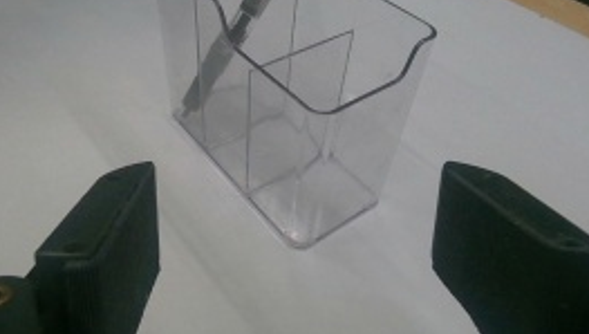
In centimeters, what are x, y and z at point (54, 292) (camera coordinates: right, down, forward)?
(-3.3, 1.7, 6.4)

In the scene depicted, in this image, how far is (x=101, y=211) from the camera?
0.077 m

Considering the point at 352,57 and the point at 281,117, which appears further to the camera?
the point at 352,57

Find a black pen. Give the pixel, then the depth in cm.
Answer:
[254,3], 23.2 cm

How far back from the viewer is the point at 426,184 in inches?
10.90

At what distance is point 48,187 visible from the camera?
246 millimetres

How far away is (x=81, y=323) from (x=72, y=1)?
0.380 metres

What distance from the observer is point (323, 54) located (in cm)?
22.1

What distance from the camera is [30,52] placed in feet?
1.065

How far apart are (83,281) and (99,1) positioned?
374 mm

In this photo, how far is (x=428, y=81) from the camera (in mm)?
347

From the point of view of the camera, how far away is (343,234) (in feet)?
0.809

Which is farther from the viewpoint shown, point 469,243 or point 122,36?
point 122,36

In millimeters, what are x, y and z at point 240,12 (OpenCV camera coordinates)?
(-26, -74, 230)

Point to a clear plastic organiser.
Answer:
[298,81]

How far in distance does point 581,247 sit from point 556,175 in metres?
0.248

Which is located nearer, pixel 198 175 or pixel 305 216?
pixel 305 216

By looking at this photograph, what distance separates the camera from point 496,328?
8.4cm
